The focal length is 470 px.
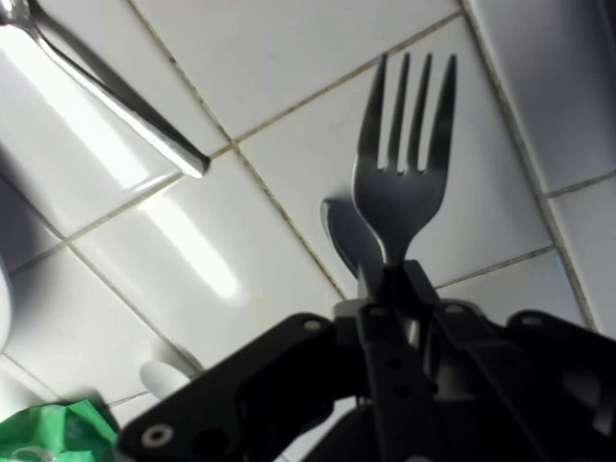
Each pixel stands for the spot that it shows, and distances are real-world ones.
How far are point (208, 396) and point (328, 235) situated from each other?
12.9 centimetres

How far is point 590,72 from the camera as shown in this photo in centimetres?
16.9

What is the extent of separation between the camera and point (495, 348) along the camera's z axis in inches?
4.05

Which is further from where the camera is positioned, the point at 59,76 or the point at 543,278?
the point at 543,278

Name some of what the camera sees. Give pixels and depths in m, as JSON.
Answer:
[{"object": "fork", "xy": [400, 188], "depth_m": 0.154}, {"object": "spoon", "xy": [102, 94], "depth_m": 0.194}, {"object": "counter", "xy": [304, 38], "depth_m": 0.175}]

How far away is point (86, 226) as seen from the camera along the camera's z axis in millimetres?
238

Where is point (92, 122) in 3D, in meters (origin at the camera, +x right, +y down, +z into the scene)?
(-0.094, -0.047, 0.205)

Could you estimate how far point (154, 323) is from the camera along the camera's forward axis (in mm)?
271

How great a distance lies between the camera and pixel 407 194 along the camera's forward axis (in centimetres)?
15.5

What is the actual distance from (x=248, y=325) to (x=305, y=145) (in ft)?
0.376

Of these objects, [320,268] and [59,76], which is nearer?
[59,76]

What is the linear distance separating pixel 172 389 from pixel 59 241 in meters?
0.114

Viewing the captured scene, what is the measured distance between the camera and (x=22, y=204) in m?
0.235

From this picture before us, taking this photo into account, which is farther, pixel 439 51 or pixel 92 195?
pixel 92 195

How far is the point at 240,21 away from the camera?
0.175m

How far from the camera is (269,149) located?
0.202 m

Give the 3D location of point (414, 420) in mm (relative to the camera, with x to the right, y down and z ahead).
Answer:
(18, 32, 79)

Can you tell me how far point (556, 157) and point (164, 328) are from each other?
21.9 centimetres
